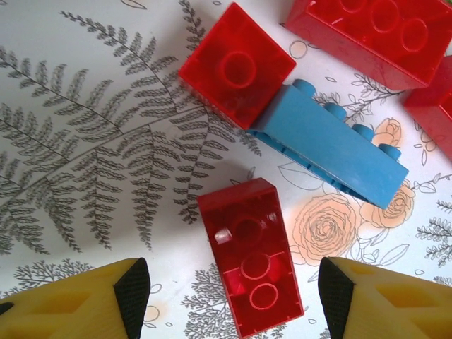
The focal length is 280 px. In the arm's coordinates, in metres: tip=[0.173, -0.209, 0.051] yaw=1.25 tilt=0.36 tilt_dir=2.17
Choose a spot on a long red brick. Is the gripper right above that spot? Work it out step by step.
Long red brick: at (251, 260)
Going straight down, the gripper lands at: (223, 248)
Offset right in the image ≈ 0.012 m
Offset up in the image ≈ -0.007 m
Image right, in the arm's axes = (cos(yaw), sin(yaw)) = (cos(1.25), sin(1.25)) = (0.315, 0.949)
Image up, in the arm's axes = (-sin(yaw), cos(yaw)) = (-0.949, 0.315)
Move = offset right · image right + offset up · image up = 0.012 · (0.315, 0.949) + (-0.007) · (-0.949, 0.315) = (0.010, 0.009) m
Target = tip + move = (0.173, -0.209) + (0.010, 0.009) = (0.183, -0.200) m
Length of the move = √(0.010² + 0.009²) = 0.013 m
Lined up (within 0.02 m)? 0.013 < 0.02, so yes
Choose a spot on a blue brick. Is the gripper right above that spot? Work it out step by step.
Blue brick: at (332, 151)
Going straight down, the gripper lands at: (223, 248)
Offset right in the image ≈ 0.040 m
Offset up in the image ≈ 0.039 m
Image right, in the arm's axes = (cos(yaw), sin(yaw)) = (cos(1.25), sin(1.25)) = (0.315, 0.949)
Image up, in the arm's axes = (-sin(yaw), cos(yaw)) = (-0.949, 0.315)
Move = offset right · image right + offset up · image up = 0.040 · (0.315, 0.949) + 0.039 · (-0.949, 0.315) = (-0.024, 0.050) m
Target = tip + move = (0.173, -0.209) + (-0.024, 0.050) = (0.149, -0.159) m
Length of the move = √((-0.024)² + 0.050²) = 0.055 m
Lined up (within 0.02 m)? 0.055 ≥ 0.02, so no
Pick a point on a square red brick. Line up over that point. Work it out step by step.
Square red brick: at (237, 64)
Going straight down, the gripper lands at: (223, 248)
Offset right in the image ≈ 0.006 m
Offset up in the image ≈ 0.071 m
Image right, in the arm's axes = (cos(yaw), sin(yaw)) = (cos(1.25), sin(1.25)) = (0.315, 0.949)
Image up, in the arm's axes = (-sin(yaw), cos(yaw)) = (-0.949, 0.315)
Move = offset right · image right + offset up · image up = 0.006 · (0.315, 0.949) + 0.071 · (-0.949, 0.315) = (-0.065, 0.028) m
Target = tip + move = (0.173, -0.209) + (-0.065, 0.028) = (0.108, -0.181) m
Length of the move = √((-0.065)² + 0.028²) = 0.071 m
Lined up to begin with (within 0.02 m)? 0.071 ≥ 0.02, so no
